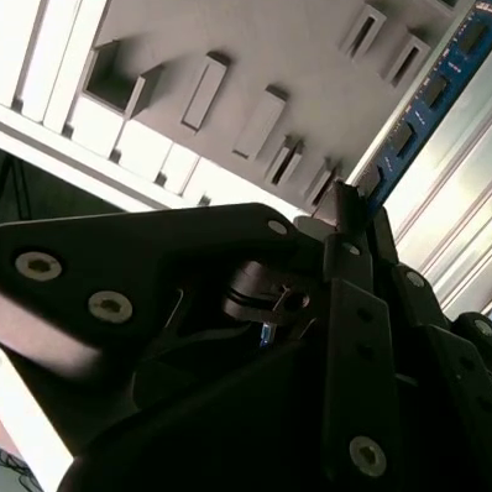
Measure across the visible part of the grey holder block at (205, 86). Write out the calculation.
Physical span ≈ 5.7 cm
Edge pixels: (189, 128), (218, 55)
Span in pixels = √((218 - 189)² + (128 - 55)²) = 79 px
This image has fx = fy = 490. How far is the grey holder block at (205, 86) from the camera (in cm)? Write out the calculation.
Distance from the camera = focal length · physical span / span in pixels = 490 · 5.7 / 79 = 35.4 cm
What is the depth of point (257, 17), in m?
0.335
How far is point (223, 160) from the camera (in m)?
0.387
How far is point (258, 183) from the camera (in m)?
0.397
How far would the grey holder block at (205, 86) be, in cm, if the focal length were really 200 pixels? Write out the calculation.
Distance from the camera = focal length · physical span / span in pixels = 200 · 5.7 / 79 = 14.4 cm
